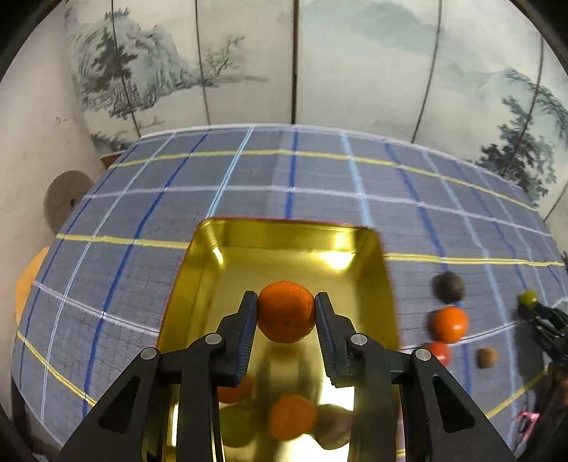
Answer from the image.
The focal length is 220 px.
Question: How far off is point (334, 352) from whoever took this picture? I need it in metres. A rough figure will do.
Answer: 0.07 metres

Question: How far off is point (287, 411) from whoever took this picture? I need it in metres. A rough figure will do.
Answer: 0.12 metres

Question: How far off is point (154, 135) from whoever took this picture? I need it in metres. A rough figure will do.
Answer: 0.47 metres

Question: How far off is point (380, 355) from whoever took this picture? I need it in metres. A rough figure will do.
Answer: 0.06 metres

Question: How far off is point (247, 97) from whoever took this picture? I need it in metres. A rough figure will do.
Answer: 0.75 metres

